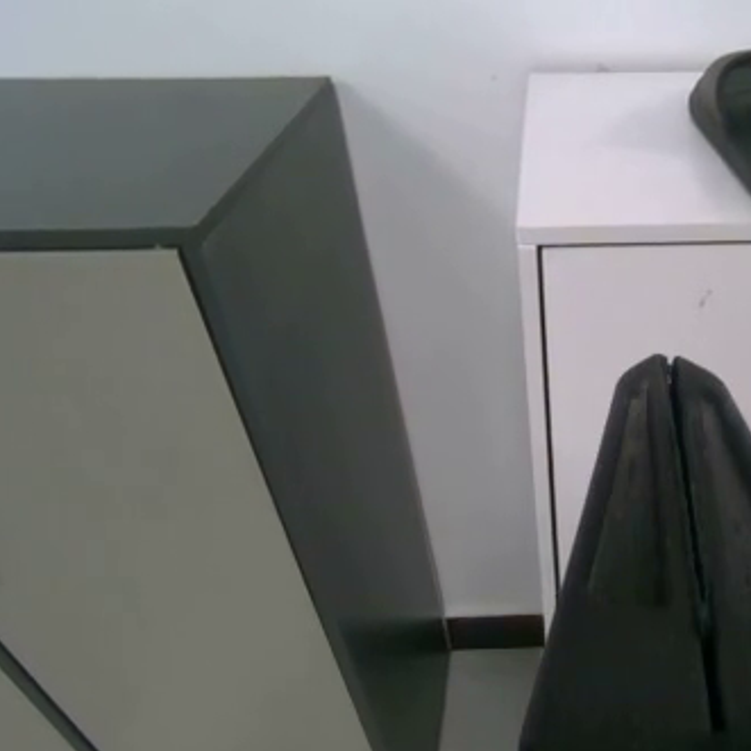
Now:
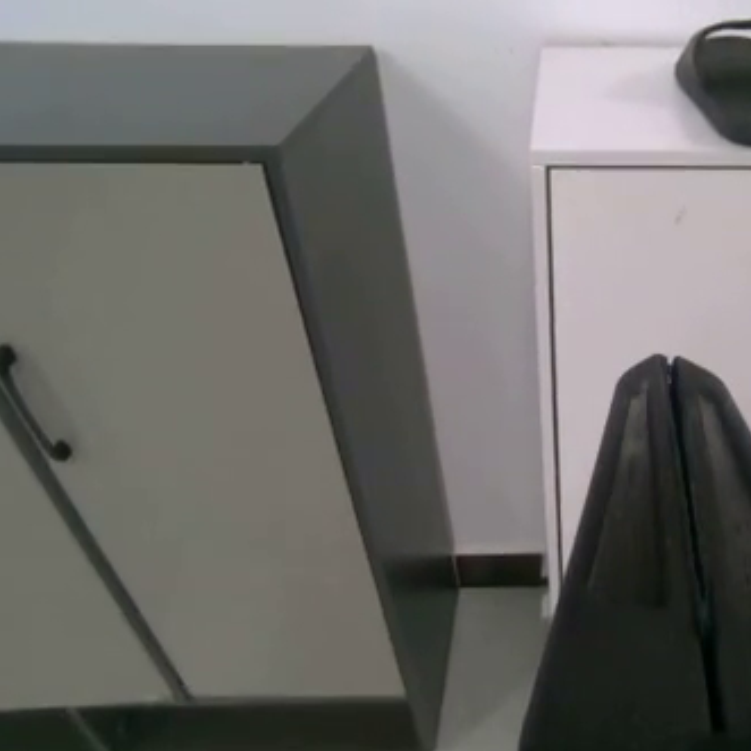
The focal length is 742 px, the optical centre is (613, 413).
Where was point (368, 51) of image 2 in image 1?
[325, 83]
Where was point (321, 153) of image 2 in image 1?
[260, 219]
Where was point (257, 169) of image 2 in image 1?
[172, 254]
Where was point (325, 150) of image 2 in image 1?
[267, 216]
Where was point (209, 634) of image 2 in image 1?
[166, 743]
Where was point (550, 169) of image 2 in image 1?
[541, 248]
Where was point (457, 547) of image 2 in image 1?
[447, 610]
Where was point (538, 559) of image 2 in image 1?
[538, 619]
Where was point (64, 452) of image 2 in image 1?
out of view
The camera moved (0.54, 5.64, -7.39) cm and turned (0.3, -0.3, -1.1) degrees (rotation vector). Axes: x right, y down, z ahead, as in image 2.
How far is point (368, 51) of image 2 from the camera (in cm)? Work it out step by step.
Same point in image 1: (325, 83)
Lens distortion: small
With the camera's turn undone = (325, 83) rotated by (-0.3, 0.3, 1.1) degrees = (336, 83)
Shift in x = 336 − 368 = -32 px
Pixels from centre = 336 − 613 = -277 px
Depth = (focal length × move right − pixels from centre × move ahead) ÷ shift = (742 × 0.54 − (-277) × (-7.39)) ÷ (-32) = (400.68 − 2047.03) ÷ (-32) = -1646.35 ÷ (-32) = 51.4 cm
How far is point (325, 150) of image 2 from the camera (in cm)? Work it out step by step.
Same point in image 1: (267, 216)
Lens distortion: small
With the camera's turn undone = (267, 216) rotated by (-0.3, 0.3, 1.1) degrees = (276, 214)
Shift in y = 214 − 150 = 64 px
Pixels from centre = 214 − 413 = -199 px
Depth = (focal length × move down − pixels from centre × move ahead) ÷ shift = (742 × 5.64 − (-199) × (-7.39)) ÷ 64 = (4184.88 − 1470.61) ÷ 64 = 2714.27 ÷ 64 = 42.4 cm
